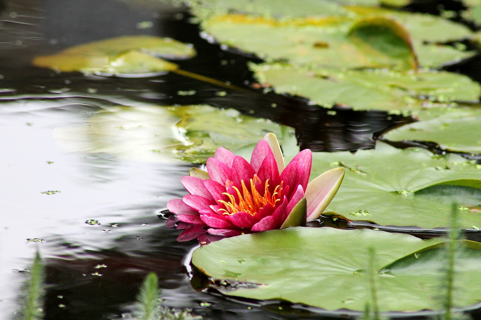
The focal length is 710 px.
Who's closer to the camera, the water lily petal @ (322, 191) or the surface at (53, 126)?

The water lily petal @ (322, 191) is in front.

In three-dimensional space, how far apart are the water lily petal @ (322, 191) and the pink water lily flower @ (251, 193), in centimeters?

Roughly 4.9 centimeters.

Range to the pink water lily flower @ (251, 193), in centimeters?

48.4 centimeters, roughly.

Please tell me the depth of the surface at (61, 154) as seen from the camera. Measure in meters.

Around 0.579 meters.

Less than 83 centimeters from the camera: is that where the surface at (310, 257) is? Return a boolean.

True

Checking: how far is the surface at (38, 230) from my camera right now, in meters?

I'd say 0.472 meters.

